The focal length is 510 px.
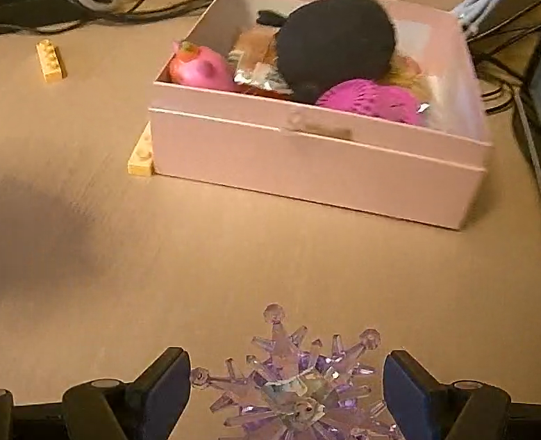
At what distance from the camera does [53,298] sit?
0.26m

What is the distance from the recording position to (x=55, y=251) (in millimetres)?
285

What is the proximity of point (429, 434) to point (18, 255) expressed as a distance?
0.852 feet

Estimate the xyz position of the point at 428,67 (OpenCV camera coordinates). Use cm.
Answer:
(14.3, -14.0, 44.7)

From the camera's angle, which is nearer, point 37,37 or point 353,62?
point 353,62

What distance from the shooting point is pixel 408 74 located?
0.38 m

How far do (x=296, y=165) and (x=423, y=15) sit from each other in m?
0.21

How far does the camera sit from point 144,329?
0.842 feet

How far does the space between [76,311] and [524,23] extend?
0.45 m

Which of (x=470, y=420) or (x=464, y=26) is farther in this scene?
(x=464, y=26)

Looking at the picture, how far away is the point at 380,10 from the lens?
13.38 inches

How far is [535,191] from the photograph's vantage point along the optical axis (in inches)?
14.37

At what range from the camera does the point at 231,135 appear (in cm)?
30.3

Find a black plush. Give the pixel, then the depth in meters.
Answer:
(335, 39), 0.337 meters

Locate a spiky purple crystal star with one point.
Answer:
(300, 387)

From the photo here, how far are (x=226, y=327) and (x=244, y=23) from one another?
0.932ft

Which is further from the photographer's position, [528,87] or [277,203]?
[528,87]

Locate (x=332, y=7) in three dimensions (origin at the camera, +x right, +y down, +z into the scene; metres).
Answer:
(0.042, -0.148, 0.339)

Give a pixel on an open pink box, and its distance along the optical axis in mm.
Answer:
(314, 165), 307 mm

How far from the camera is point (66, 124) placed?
367mm
